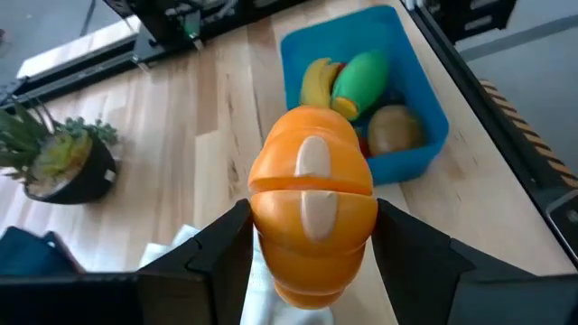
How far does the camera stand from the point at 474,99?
0.301 m

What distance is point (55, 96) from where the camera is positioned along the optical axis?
54.4cm

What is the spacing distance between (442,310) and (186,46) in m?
0.519

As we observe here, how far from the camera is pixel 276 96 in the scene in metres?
0.386

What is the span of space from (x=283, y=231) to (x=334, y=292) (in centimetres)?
3.0

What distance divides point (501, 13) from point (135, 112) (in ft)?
2.175

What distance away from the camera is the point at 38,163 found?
339 mm

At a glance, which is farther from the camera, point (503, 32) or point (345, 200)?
point (503, 32)

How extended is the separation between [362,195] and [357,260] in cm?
2.1

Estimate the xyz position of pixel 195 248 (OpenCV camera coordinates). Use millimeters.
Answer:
(-22, 19, 68)

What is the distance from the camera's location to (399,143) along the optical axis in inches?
10.10

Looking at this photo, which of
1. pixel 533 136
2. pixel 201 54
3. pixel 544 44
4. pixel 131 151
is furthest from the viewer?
pixel 544 44

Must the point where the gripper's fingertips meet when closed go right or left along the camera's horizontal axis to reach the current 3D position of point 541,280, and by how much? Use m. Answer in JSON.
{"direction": "right", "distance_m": 0.027}

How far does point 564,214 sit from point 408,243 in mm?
212

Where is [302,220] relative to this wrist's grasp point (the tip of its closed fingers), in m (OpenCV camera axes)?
(-0.007, -0.003, -0.024)

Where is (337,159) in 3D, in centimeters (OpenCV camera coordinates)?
(1.5, -0.2, 9.3)

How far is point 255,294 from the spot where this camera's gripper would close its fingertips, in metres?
0.160

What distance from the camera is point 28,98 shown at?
544mm

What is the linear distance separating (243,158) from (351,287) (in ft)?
0.613

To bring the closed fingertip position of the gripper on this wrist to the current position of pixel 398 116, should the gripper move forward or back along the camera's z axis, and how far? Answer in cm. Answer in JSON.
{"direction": "forward", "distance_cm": 15.5}

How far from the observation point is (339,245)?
0.087 metres

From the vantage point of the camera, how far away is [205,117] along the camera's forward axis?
1.331 feet

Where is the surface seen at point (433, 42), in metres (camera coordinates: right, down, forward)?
(0.175, -0.150, 0.355)

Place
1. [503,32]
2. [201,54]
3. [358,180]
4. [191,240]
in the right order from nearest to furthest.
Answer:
[191,240] → [358,180] → [201,54] → [503,32]

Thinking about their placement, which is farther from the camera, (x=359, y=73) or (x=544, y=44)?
(x=544, y=44)

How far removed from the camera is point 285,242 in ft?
0.288

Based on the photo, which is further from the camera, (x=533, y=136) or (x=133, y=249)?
(x=133, y=249)
